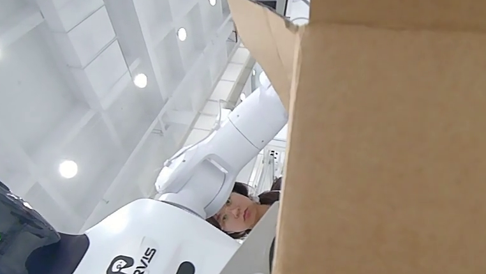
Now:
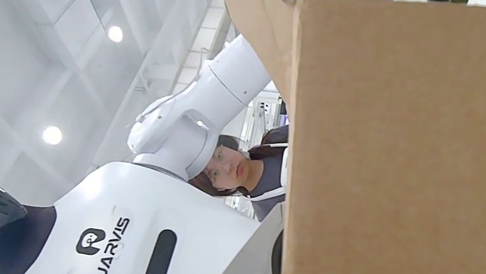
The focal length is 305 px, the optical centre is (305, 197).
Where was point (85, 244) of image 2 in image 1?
[114, 269]
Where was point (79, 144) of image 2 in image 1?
[92, 178]
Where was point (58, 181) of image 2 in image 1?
[67, 213]
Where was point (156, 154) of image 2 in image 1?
[179, 193]
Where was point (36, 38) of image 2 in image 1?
[66, 78]
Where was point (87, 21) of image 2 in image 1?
[116, 67]
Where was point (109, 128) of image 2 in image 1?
[123, 165]
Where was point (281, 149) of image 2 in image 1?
hidden
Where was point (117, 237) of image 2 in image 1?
[143, 264]
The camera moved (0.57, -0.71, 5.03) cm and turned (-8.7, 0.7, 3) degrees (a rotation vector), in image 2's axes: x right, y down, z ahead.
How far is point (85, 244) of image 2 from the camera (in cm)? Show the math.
In image 1: (114, 269)
Lens distortion: too large to triangulate
Depth ≈ 33.4 cm
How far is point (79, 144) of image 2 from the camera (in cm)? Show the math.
In image 1: (92, 178)
Lens distortion: too large to triangulate
Depth ≈ 441.8 cm
